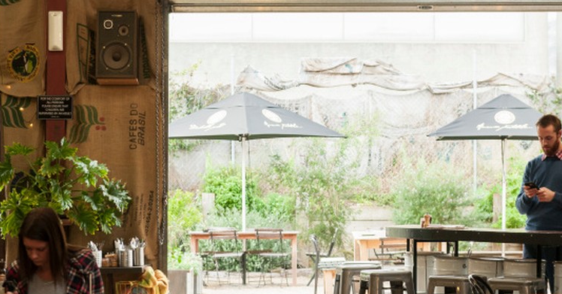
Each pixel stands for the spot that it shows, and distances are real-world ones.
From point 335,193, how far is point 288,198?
660 millimetres

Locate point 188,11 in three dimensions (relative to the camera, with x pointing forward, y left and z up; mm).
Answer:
(9005, 765, 1115)

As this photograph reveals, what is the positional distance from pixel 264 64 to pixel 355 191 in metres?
2.44

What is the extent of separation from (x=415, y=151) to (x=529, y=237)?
944cm

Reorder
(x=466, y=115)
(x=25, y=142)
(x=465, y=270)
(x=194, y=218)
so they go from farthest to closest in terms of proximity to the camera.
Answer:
(x=194, y=218)
(x=466, y=115)
(x=25, y=142)
(x=465, y=270)

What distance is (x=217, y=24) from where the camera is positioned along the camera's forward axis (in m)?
16.5

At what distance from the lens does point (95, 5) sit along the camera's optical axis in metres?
8.64

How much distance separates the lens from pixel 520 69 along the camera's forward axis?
1657 cm

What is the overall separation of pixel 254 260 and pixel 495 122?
166 inches

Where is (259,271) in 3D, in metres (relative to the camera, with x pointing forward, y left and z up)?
(14.84, 0.29, -1.69)

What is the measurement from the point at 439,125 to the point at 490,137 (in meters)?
3.85

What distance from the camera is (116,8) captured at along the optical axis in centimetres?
863

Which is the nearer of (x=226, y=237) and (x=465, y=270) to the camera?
(x=465, y=270)

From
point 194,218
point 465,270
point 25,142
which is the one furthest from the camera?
point 194,218

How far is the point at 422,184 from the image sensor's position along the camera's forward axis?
14.9 metres

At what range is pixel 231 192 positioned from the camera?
1560 cm

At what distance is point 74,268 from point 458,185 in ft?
34.8

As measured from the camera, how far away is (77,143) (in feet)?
28.1

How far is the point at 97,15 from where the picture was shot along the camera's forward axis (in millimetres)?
8551

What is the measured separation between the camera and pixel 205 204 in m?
15.4

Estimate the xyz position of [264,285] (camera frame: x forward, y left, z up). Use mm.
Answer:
(13949, 205, -1758)

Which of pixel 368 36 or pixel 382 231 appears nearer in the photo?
pixel 382 231

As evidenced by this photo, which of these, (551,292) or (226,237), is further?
(226,237)
